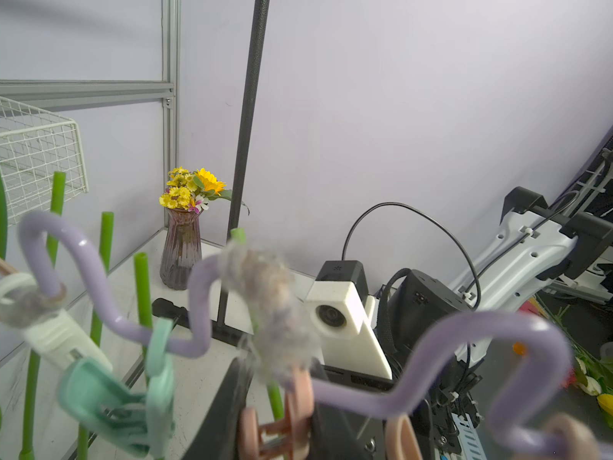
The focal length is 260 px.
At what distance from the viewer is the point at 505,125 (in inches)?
24.75

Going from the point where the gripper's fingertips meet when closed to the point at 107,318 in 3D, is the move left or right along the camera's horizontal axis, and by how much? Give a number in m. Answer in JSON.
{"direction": "left", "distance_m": 0.058}

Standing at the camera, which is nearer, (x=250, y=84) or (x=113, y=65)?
(x=250, y=84)

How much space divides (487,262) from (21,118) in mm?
685

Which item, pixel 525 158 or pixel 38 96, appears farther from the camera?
pixel 525 158

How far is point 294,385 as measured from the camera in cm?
7.6

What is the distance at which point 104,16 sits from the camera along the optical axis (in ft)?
1.389

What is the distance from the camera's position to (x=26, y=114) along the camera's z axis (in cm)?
33.2

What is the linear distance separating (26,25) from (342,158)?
0.619 m

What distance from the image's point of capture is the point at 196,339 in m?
0.088

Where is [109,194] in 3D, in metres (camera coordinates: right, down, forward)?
(-0.455, -0.077, 0.546)

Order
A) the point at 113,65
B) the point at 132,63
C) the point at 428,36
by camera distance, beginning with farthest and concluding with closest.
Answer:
the point at 428,36 → the point at 132,63 → the point at 113,65

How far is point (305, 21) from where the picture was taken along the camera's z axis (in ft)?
1.875

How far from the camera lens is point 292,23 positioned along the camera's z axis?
0.574m

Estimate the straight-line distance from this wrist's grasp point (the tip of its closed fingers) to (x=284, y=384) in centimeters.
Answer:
1.8

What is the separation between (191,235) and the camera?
1.867 feet

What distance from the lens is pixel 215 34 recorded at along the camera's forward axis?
59.4 centimetres

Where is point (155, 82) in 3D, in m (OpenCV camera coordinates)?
(-0.368, -0.336, 0.586)

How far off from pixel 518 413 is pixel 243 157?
348 millimetres

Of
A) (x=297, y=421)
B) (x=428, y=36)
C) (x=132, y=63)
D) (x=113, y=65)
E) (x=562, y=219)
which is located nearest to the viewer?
(x=297, y=421)

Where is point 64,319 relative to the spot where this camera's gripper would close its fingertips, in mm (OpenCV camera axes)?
(-90, -14, 2)

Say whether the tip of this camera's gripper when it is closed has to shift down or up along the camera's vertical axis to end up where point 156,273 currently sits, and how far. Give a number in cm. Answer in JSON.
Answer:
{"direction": "down", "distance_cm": 5.6}

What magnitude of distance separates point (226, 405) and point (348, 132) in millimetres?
666

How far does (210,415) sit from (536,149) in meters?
0.820

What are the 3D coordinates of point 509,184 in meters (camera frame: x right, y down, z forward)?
(0.482, -0.103, 0.682)

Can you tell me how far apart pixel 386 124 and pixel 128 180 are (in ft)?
2.131

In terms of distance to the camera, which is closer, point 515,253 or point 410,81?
point 515,253
